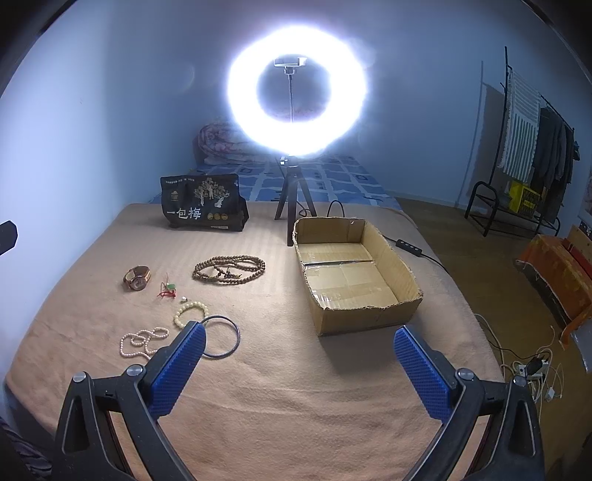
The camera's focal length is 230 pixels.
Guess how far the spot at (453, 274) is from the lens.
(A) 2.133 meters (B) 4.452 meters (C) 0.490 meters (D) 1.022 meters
D

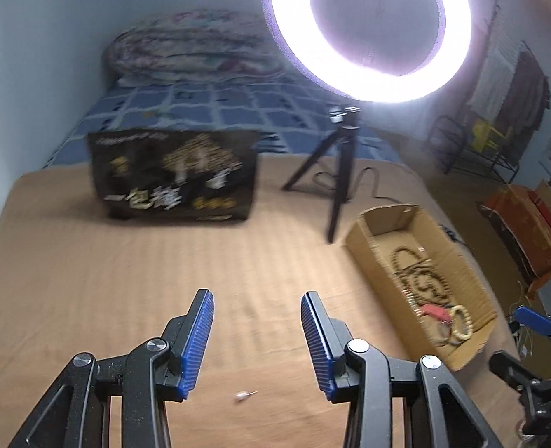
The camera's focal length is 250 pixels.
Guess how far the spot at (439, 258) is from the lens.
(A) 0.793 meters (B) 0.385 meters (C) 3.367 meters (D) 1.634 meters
B

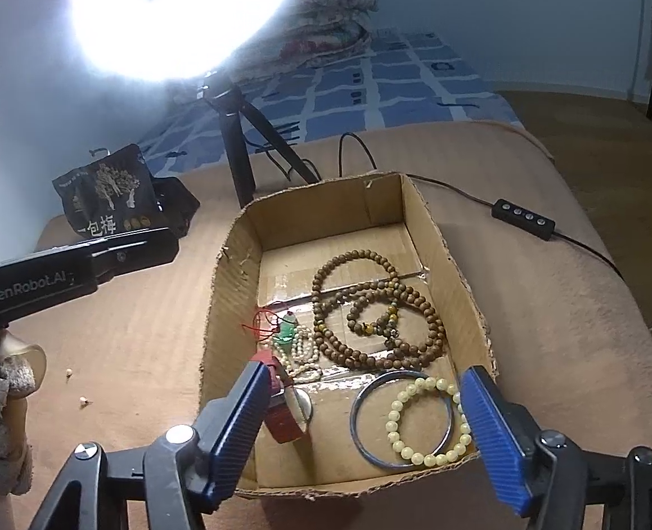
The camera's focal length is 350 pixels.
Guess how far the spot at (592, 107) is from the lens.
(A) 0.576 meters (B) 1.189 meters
B

